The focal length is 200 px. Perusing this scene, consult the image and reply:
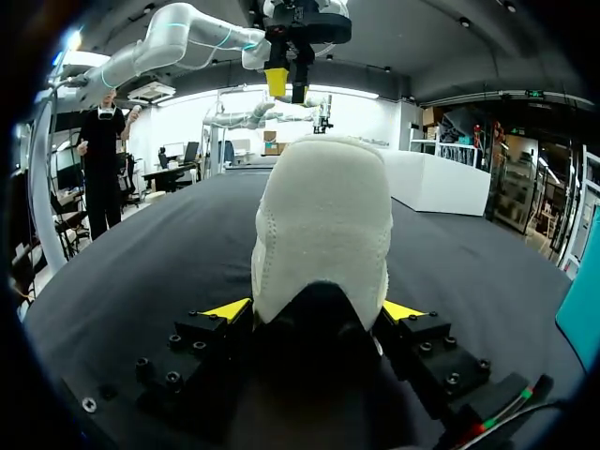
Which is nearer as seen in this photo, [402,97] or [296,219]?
[296,219]

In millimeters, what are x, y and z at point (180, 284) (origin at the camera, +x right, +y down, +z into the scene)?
(-126, 51, 149)

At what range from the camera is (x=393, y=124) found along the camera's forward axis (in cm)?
420.1

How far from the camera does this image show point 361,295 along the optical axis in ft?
0.272

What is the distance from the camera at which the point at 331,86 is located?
12.214 ft

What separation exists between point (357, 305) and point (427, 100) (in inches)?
218.60

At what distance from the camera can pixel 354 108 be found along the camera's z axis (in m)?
4.018

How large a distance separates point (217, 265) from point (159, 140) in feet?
19.764

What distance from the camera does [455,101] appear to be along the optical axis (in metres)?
2.790

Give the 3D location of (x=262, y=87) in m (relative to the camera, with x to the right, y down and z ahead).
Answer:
(-1.206, -3.382, 3.648)

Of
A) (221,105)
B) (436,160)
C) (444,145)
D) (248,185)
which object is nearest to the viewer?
(436,160)

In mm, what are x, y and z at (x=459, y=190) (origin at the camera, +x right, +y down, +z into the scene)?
(389, -106, 413)

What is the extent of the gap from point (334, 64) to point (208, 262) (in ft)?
16.988

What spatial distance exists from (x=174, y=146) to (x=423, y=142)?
6269mm

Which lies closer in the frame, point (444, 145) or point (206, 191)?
point (206, 191)

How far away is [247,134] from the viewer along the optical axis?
4147 millimetres

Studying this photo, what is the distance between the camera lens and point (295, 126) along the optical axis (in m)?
4.001

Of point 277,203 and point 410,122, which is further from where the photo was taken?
point 410,122

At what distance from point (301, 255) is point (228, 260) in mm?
149

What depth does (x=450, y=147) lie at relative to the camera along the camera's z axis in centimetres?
279.3

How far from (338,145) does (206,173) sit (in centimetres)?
230.2

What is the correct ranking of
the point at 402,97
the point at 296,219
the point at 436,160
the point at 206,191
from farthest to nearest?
1. the point at 402,97
2. the point at 206,191
3. the point at 436,160
4. the point at 296,219

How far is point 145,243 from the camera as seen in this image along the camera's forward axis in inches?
8.13
